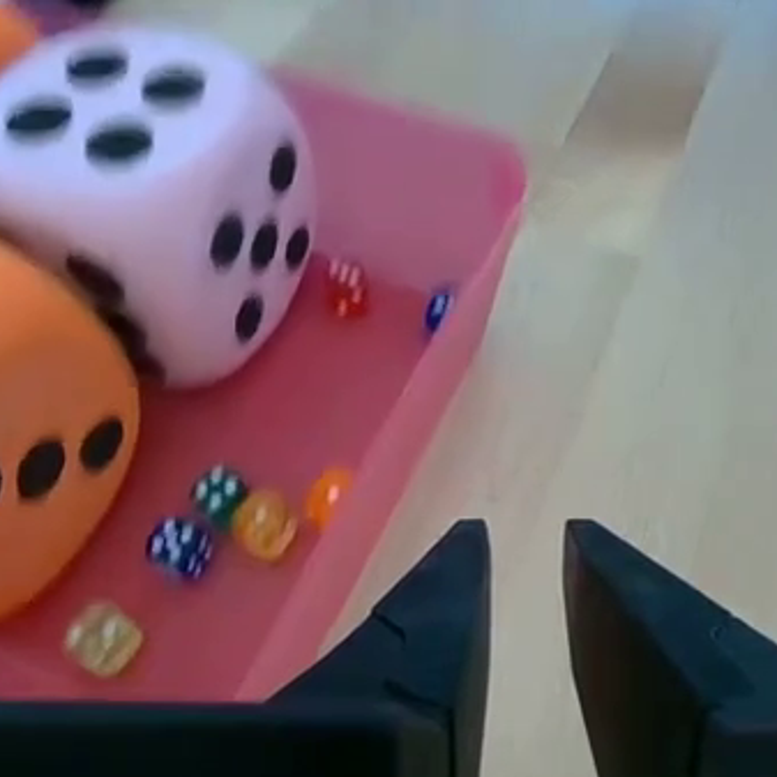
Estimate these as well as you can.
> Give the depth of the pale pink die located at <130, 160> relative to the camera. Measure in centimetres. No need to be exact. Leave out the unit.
19
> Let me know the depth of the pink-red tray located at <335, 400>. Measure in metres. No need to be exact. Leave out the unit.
0.25
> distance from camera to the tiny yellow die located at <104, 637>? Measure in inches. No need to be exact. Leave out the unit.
8
